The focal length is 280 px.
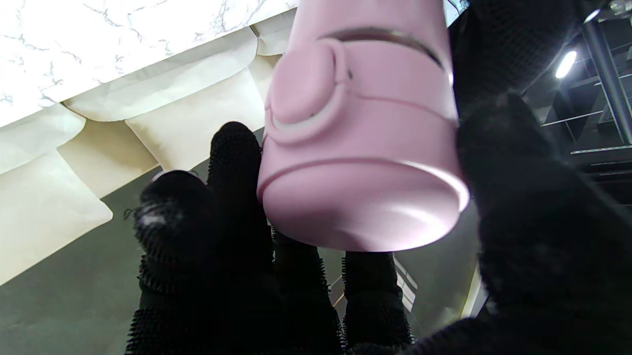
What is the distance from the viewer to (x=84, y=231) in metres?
0.46

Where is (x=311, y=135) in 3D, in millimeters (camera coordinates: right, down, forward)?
(-1, -11, 76)

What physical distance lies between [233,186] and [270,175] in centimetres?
1.6

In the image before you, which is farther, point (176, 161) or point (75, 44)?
point (176, 161)

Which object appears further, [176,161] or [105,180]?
[176,161]

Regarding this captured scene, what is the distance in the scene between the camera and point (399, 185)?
2.86 inches

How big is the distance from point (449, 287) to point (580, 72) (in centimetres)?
431.9

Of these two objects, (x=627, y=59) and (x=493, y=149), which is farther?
(x=627, y=59)

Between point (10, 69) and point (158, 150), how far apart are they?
0.31 meters

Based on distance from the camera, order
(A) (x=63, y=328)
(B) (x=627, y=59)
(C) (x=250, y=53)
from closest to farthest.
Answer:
(A) (x=63, y=328) → (C) (x=250, y=53) → (B) (x=627, y=59)

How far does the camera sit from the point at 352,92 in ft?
0.25

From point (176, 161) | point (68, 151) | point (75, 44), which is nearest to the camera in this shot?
point (75, 44)

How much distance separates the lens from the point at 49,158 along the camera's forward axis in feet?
1.48

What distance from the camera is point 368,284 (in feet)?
0.40

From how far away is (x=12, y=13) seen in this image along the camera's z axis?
0.707 feet

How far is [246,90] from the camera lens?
70.7cm

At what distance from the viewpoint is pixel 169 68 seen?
0.57 metres

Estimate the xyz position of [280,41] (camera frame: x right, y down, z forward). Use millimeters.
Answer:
(-99, -376, 773)

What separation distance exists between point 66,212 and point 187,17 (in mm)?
377

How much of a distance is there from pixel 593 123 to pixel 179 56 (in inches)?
170.18

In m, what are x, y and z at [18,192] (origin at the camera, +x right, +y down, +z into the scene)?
(-0.471, 0.023, 0.416)

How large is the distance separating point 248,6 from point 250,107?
10.72 inches

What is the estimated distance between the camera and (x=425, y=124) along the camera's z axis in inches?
3.00
